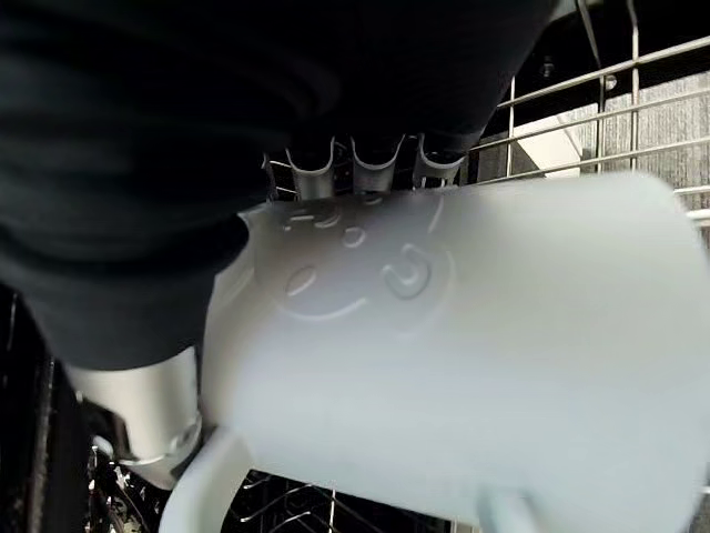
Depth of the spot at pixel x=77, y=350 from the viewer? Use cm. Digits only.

6.8

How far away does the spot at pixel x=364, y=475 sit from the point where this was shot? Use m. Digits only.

0.099

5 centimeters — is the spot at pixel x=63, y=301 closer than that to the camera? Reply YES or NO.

NO

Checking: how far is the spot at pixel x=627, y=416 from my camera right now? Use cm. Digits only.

6.9

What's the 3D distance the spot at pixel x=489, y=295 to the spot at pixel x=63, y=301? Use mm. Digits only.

84

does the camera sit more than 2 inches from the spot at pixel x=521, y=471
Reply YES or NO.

YES

